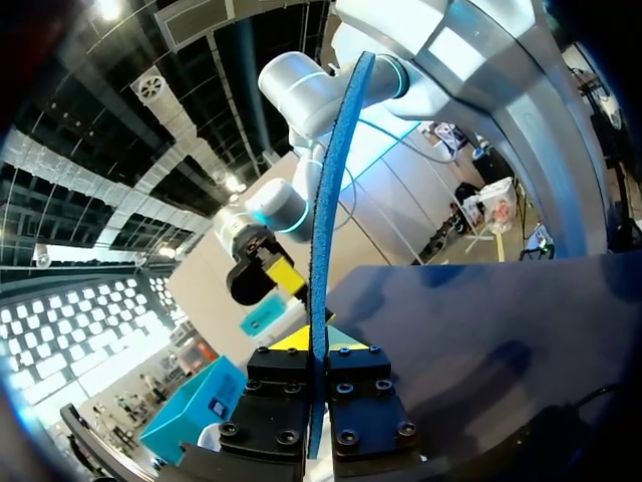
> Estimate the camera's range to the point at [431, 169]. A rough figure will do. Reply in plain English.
2.3 m, roughly.
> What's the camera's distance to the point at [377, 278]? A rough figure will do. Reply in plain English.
Estimated at 0.7 m.
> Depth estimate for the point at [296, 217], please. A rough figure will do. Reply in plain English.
0.5 m or so.
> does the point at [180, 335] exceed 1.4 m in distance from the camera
yes
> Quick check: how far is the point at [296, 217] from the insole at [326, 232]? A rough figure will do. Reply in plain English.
Close to 0.4 m.
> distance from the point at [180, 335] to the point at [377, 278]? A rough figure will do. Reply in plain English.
Just about 4.3 m.
